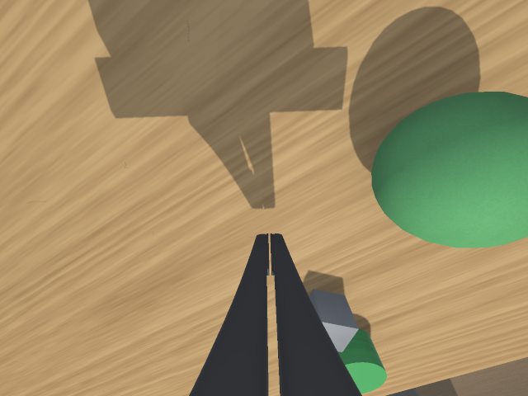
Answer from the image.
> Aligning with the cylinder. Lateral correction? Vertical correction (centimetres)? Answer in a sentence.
Shift it 7.6 centimeters to the right and 11.1 centimeters down.
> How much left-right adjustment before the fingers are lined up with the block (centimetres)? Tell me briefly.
For the block: 4.9 centimeters to the right.
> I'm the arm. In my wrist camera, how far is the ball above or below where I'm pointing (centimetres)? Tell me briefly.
Roughly 5.5 centimeters up.
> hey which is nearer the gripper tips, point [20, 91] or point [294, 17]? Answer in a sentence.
The closer one is point [294, 17].
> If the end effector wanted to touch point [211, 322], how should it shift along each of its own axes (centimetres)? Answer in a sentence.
Move 5.1 centimeters to the left, 10.7 centimeters down and 1.7 centimeters forward.
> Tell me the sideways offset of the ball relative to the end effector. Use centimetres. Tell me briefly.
Around 6.2 centimeters to the right.
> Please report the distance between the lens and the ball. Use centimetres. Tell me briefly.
7.0 centimeters, roughly.
